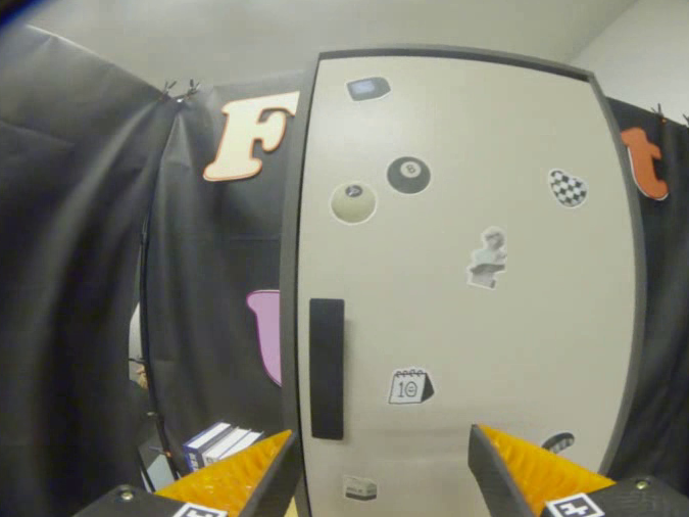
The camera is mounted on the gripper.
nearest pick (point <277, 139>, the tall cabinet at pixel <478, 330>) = tall cabinet at pixel <478, 330>
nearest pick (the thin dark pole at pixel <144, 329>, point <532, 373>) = point <532, 373>
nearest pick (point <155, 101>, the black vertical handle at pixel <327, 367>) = black vertical handle at pixel <327, 367>
